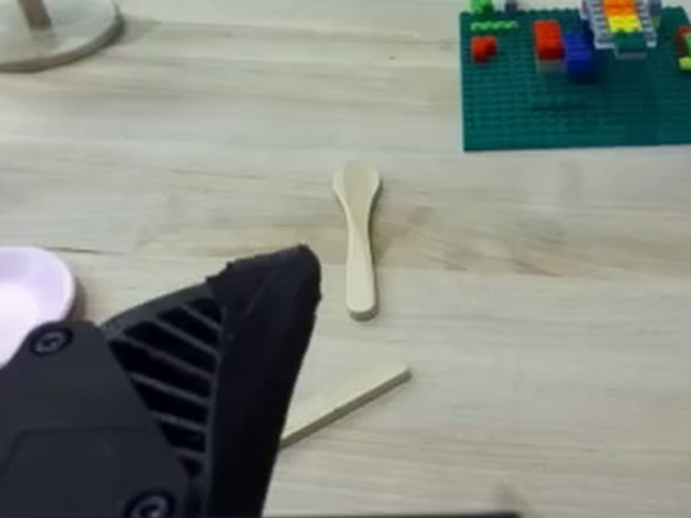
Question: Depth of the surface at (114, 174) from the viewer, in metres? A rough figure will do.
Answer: 0.49 metres

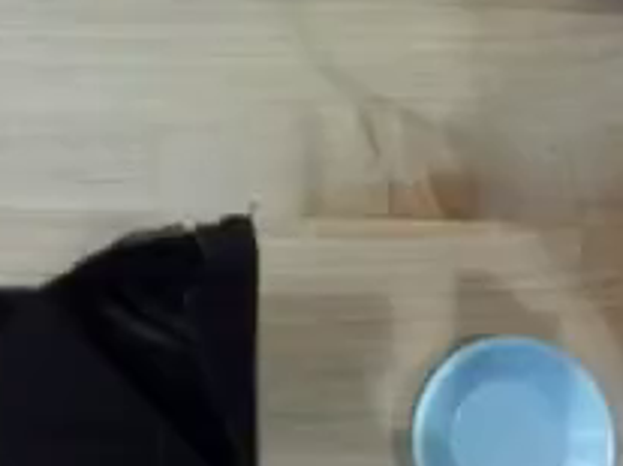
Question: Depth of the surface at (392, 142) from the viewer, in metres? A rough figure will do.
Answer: 0.45 metres

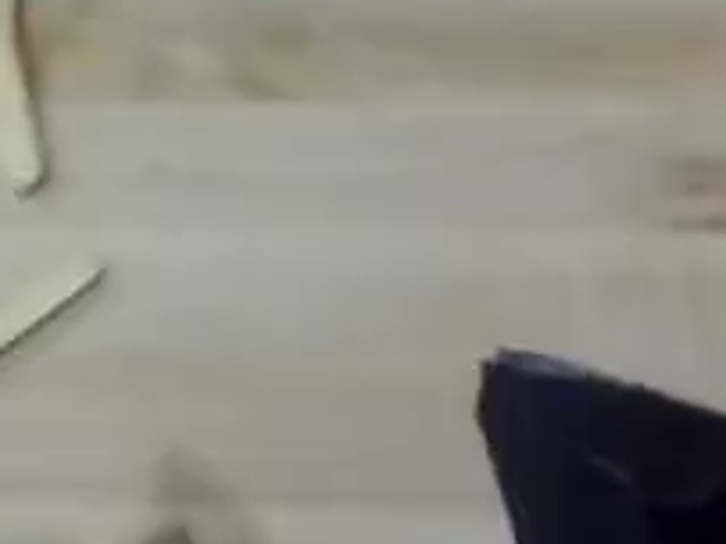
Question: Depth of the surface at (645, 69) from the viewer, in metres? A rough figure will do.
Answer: 0.45 metres

